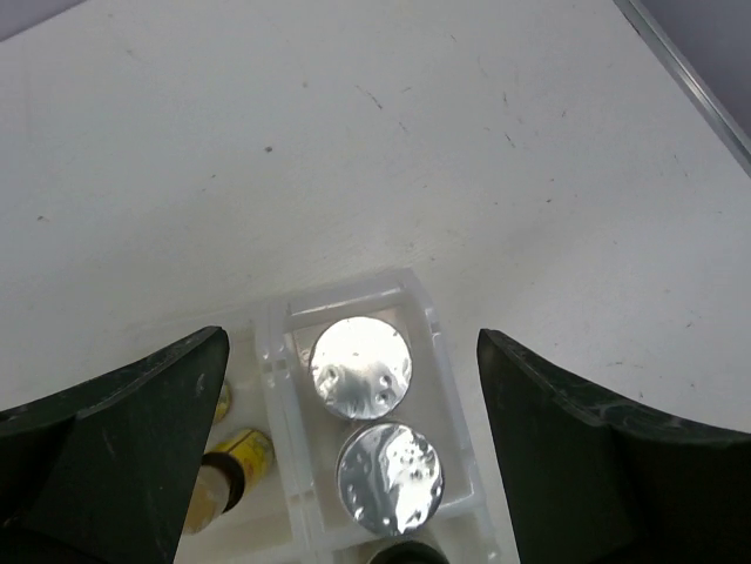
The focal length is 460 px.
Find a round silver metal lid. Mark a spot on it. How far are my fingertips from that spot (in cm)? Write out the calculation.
Where the fingertips would meet: at (349, 338), depth: about 14.9 cm
Round silver metal lid: at (360, 361), depth: about 25.1 cm
Forward = object depth - fingertip depth = 25.1 - 14.9 = 10.2 cm
Right of the fingertips: about 0.2 cm
Down from the fingertips: about 2.4 cm
Distance = sqrt(forward^2 + right^2 + down^2) = sqrt(10.2^2 + 0.2^2 + 2.4^2) = 10.5 cm
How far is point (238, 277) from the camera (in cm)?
40.5
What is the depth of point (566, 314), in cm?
42.1
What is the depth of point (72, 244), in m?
0.399
